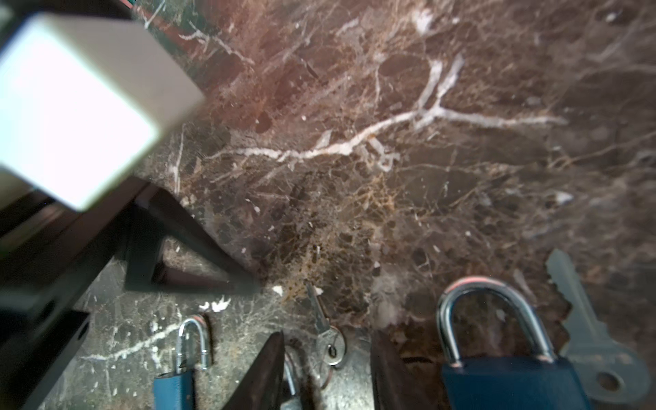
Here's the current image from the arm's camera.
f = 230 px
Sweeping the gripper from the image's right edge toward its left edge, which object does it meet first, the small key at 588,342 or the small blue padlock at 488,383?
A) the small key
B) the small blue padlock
A
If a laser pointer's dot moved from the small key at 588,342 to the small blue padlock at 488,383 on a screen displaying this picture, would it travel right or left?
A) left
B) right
A
